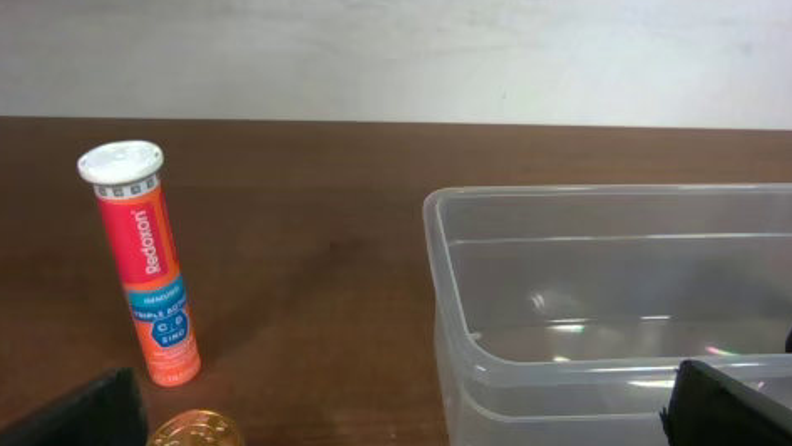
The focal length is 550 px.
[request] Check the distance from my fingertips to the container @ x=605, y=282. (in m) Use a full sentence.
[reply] From the end effector fingertips to the container @ x=605, y=282 it is 0.274 metres.
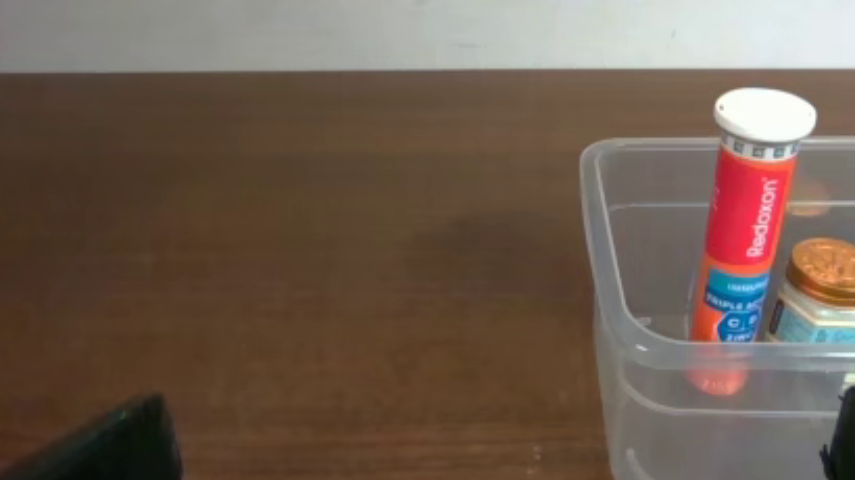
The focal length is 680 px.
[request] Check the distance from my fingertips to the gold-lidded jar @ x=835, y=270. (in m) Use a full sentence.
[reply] From the end effector fingertips to the gold-lidded jar @ x=835, y=270 it is 0.249 metres.
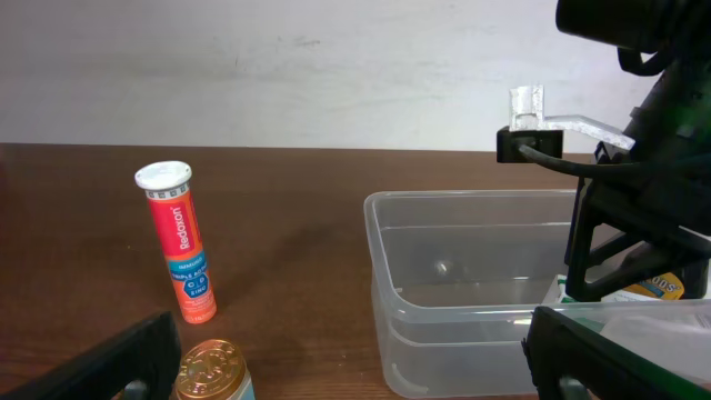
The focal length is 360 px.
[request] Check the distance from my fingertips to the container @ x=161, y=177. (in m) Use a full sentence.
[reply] From the end effector fingertips to the container @ x=161, y=177 it is 0.198 metres.
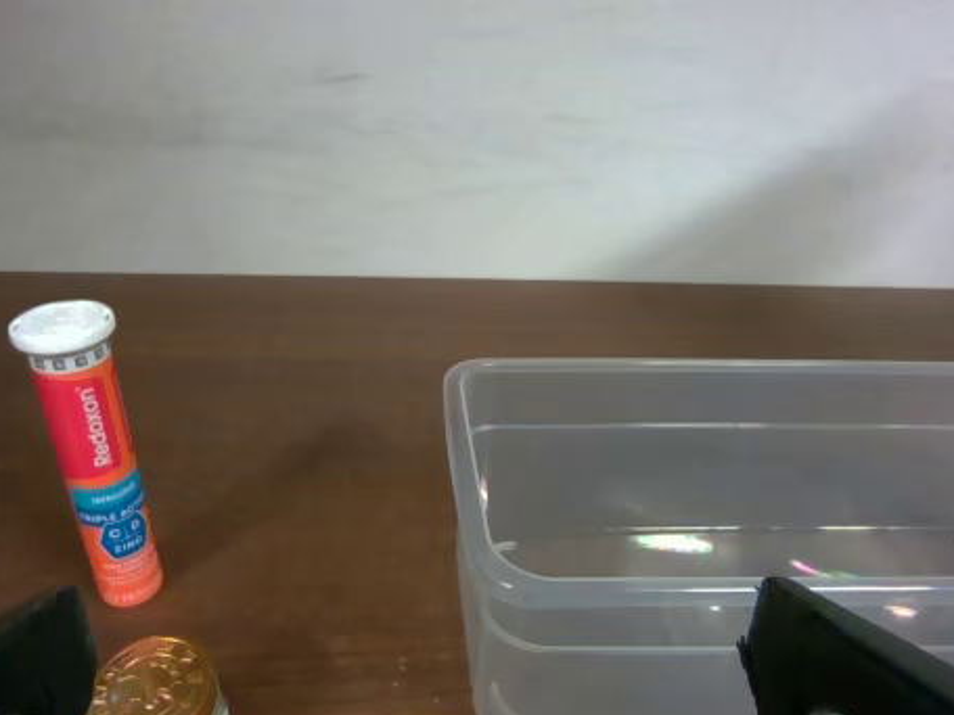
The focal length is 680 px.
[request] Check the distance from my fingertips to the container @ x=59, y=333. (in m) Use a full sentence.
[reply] From the end effector fingertips to the container @ x=59, y=333 it is 0.196 metres.
